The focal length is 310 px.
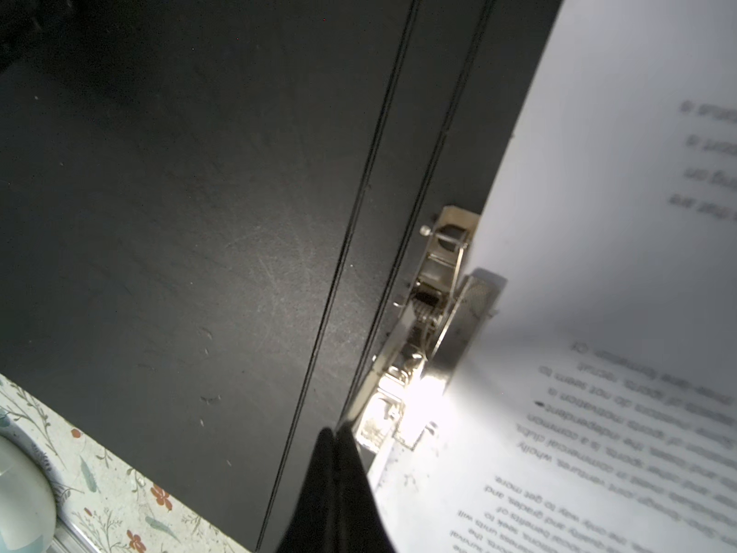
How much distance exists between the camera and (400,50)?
9.5 centimetres

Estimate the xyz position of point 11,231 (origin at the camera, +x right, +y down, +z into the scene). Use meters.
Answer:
(-0.213, -0.025, 0.163)

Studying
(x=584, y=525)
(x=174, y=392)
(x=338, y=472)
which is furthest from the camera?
(x=174, y=392)

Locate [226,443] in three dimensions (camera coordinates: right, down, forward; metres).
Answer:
(-0.075, 0.082, 0.158)

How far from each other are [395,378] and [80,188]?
17.4 cm

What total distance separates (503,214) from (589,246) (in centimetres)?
2.4

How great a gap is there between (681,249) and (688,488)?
0.07 meters

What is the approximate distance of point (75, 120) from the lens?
13.2cm

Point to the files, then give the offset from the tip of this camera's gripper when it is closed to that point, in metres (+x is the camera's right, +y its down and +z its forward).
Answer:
(628,240), offset (0.082, -0.058, -0.002)

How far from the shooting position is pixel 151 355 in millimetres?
157

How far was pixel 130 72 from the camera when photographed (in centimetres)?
11.9

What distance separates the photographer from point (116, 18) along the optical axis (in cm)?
11.5

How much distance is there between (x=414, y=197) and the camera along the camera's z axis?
0.10 m

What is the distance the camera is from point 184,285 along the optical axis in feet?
0.46

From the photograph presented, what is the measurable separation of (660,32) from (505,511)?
5.68 inches

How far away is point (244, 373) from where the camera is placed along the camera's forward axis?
0.14 metres

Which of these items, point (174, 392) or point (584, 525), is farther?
point (174, 392)

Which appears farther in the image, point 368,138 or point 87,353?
point 87,353
